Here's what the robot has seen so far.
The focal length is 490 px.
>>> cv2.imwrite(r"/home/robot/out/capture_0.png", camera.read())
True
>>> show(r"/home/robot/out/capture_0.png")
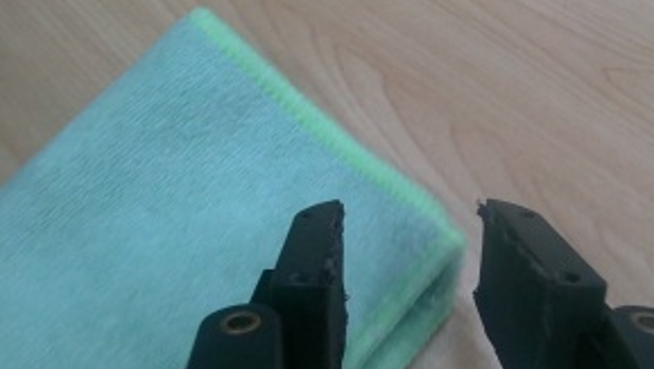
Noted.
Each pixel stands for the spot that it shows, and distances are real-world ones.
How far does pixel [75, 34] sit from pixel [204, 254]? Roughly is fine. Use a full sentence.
The actual distance between pixel [204, 254] and pixel [75, 34] is close to 12 cm.
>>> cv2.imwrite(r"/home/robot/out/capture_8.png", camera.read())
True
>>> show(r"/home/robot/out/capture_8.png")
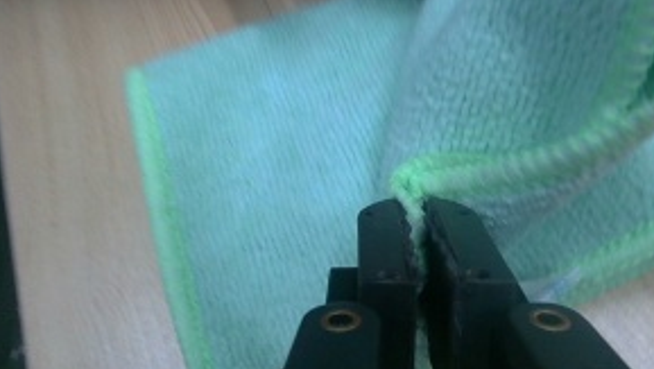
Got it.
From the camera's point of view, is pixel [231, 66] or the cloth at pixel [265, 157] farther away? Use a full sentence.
As for the cloth at pixel [265, 157] and pixel [231, 66], the farther away is pixel [231, 66].
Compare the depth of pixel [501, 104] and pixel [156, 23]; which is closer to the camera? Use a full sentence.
Between pixel [156, 23] and pixel [501, 104], the nearer to the camera turns out to be pixel [501, 104].
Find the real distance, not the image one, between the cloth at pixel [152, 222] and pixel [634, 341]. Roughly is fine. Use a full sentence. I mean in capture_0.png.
The segment joining the cloth at pixel [152, 222] and pixel [634, 341] has a length of 13 cm.
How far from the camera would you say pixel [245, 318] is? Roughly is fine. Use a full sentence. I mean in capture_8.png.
Pixel [245, 318] is at a depth of 10 cm.
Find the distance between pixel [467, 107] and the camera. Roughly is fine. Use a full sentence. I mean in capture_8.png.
From where the picture was taken, pixel [467, 107] is about 10 cm away.
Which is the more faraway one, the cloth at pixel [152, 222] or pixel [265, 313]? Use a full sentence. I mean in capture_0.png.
Of the pair the cloth at pixel [152, 222] and pixel [265, 313], the one farther out is the cloth at pixel [152, 222].
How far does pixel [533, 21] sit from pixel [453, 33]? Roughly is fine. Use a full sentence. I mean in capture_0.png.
The distance separating pixel [453, 33] and pixel [533, 21] is roughly 3 cm.
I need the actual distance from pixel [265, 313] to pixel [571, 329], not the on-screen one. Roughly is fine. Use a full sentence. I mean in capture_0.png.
A straight line from pixel [265, 313] to pixel [571, 329] would be 5 cm long.
